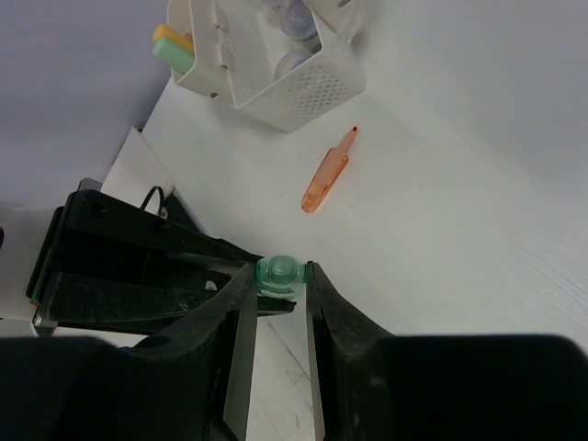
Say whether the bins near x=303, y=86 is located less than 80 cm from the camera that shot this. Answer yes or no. Yes
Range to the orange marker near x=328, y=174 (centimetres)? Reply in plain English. Around 43.2 cm.
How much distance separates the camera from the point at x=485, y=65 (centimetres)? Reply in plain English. About 35.2 cm from the camera.
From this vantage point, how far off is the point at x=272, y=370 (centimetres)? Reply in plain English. Approximately 47.6 cm.
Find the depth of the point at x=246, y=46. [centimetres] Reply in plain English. I'd say 47.1 cm.
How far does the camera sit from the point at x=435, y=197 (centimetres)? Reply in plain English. 37.3 cm, roughly.
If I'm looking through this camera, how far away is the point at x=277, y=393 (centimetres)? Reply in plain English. The camera is 46.8 cm from the point at x=277, y=393.
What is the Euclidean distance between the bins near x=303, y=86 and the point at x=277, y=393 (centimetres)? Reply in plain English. I'd say 37.7 cm.
